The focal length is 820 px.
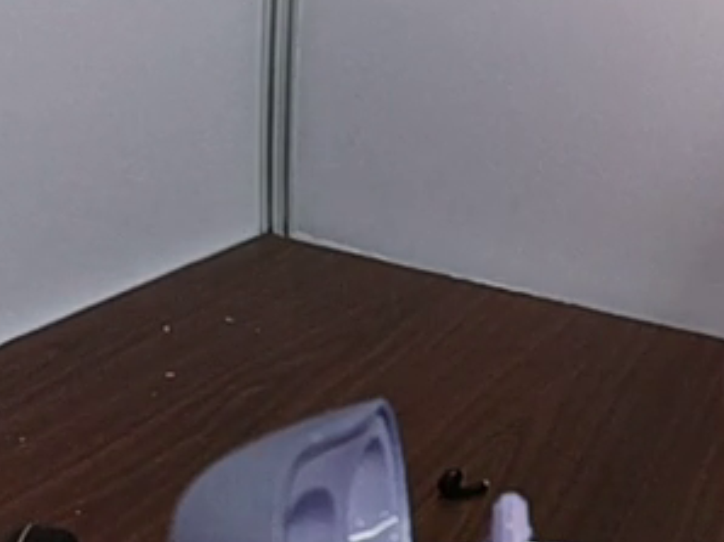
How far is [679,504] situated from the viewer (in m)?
0.479

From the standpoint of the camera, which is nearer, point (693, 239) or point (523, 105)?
point (693, 239)

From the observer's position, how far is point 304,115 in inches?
38.99

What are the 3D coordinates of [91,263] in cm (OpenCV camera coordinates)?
(-27.3, -0.7, 79.4)

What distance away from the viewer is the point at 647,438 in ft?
1.813

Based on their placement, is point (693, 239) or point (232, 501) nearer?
point (232, 501)

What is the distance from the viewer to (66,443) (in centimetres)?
53.9

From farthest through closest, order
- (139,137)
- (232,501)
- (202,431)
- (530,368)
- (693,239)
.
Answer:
1. (139,137)
2. (693,239)
3. (530,368)
4. (202,431)
5. (232,501)

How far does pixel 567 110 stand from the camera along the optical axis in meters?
0.807

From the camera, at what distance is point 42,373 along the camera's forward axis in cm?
63.4

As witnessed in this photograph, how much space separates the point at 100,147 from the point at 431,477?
1.558ft

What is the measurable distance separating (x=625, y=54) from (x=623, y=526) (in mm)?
488

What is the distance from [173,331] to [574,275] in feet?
1.377

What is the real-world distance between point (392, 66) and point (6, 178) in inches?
17.39

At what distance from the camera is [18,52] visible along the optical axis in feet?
2.198

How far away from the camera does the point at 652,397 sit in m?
0.613

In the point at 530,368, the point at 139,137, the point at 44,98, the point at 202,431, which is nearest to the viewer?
the point at 202,431

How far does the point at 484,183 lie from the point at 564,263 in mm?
124

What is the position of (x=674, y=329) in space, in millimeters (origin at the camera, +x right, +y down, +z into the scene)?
(296, 57, 737)

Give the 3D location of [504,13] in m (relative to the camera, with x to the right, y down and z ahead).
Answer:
(0.144, -0.270, 0.817)

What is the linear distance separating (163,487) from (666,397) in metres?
0.388

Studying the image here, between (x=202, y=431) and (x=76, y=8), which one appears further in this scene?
(x=76, y=8)

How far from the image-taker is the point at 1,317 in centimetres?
70.9
